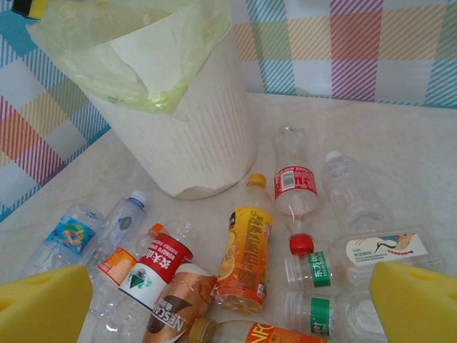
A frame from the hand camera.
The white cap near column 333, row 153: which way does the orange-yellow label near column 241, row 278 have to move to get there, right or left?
right

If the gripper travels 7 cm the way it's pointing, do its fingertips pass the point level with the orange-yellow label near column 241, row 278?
no

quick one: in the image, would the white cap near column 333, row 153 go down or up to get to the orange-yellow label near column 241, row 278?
down

